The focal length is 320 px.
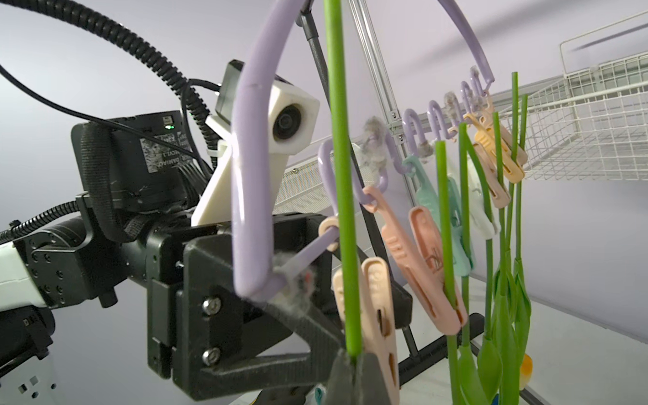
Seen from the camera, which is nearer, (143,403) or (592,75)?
(592,75)

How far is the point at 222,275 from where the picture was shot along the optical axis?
5.46 inches

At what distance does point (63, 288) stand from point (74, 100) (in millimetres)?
578

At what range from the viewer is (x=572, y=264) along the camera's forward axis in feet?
1.79

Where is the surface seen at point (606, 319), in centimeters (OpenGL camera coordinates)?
(49.0, -18.9, -52.4)

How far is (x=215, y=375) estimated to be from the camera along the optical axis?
0.14 metres

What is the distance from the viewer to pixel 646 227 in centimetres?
42.0

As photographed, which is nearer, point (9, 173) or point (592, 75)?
point (592, 75)

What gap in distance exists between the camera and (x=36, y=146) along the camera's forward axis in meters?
0.67

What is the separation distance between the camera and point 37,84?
658 mm

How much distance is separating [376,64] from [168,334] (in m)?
0.82

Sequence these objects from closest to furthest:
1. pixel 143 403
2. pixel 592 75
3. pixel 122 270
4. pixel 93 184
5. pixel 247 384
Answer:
pixel 247 384, pixel 93 184, pixel 122 270, pixel 592 75, pixel 143 403

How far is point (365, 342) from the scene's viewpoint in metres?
0.11

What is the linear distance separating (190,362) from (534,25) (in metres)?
0.57

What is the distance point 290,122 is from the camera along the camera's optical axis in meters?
0.17

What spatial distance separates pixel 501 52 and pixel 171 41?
2.175 feet

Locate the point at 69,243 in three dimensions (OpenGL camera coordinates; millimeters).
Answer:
(-172, -25, -239)

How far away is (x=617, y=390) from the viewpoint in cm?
42.0

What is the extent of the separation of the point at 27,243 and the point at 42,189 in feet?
1.75

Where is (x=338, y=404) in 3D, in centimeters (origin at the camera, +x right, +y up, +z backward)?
(0.4, -4.3, -7.6)

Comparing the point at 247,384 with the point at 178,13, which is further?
the point at 178,13

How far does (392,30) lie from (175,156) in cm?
69.5

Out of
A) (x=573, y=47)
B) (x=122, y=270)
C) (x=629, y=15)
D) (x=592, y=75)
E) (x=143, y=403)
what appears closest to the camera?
(x=122, y=270)
